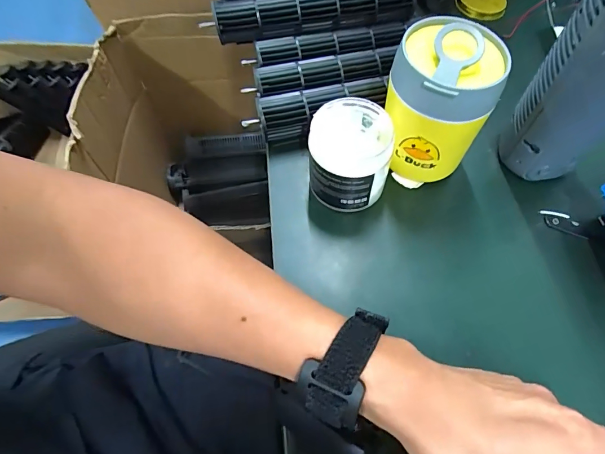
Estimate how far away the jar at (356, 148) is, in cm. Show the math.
Edges: (351, 97), (351, 212)
Actual span ~ 10.6 cm
Span in the image = 212 - 97 = 115 px
Focal length ~ 380 px
Distance from the camera = focal length * actual span / span in the image = 380 * 10.6 / 115 = 35.0 cm
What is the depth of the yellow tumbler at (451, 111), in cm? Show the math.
Edges: (470, 20), (401, 184)
Actual span ~ 16.6 cm
Span in the image = sqrt((470 - 401)**2 + (184 - 20)**2) = 178 px
Distance from the camera = focal length * actual span / span in the image = 380 * 16.6 / 178 = 35.4 cm
